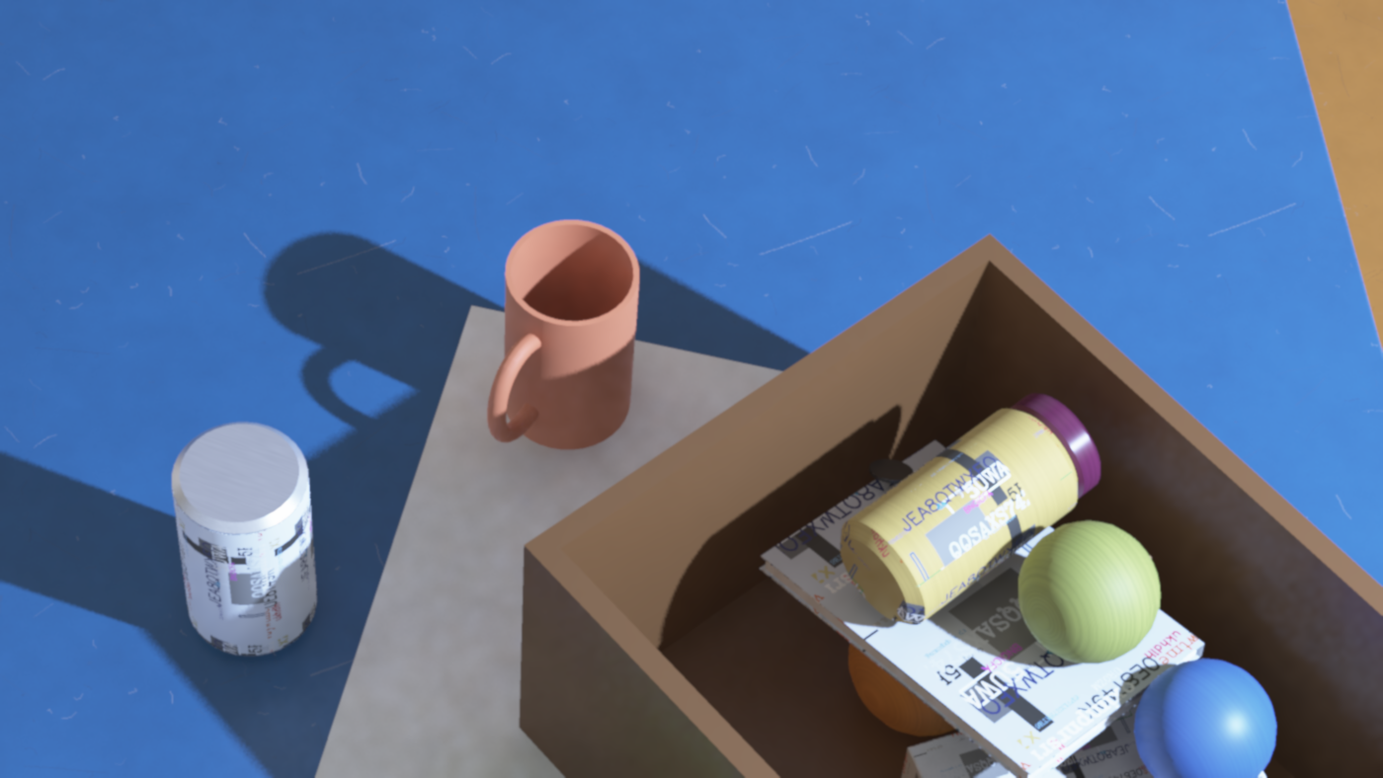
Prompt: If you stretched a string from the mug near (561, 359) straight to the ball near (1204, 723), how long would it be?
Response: 0.39 meters

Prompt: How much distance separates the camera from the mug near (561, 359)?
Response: 1.67 meters

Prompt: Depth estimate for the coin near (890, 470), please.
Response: 1.63 meters

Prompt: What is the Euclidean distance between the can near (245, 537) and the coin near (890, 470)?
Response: 0.33 meters

